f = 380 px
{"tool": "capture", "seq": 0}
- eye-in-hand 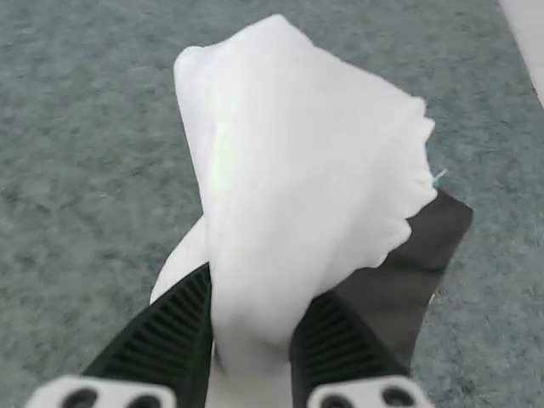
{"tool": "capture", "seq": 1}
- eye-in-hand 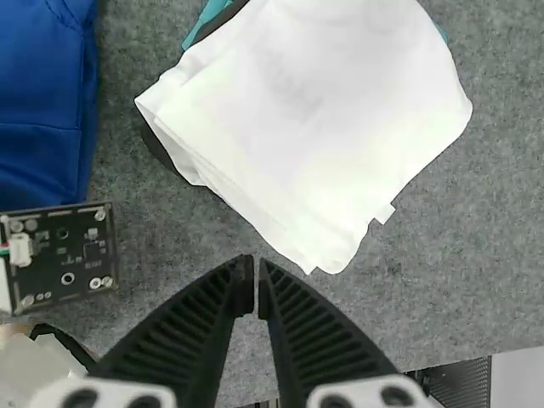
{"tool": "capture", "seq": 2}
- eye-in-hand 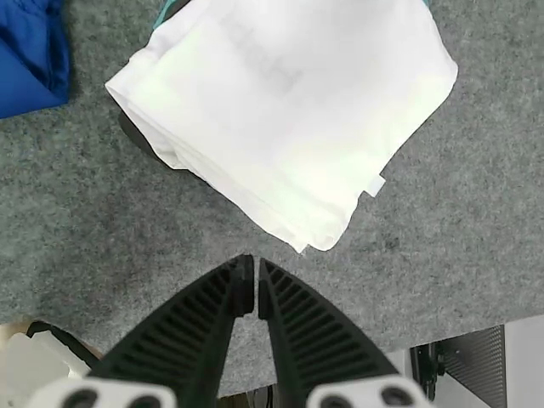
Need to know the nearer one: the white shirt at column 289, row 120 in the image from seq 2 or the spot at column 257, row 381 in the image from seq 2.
white shirt at column 289, row 120 in the image from seq 2
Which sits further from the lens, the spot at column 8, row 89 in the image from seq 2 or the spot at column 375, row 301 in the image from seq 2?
spot at column 375, row 301 in the image from seq 2
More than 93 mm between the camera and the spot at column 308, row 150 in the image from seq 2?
yep
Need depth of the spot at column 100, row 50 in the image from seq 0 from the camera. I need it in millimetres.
318
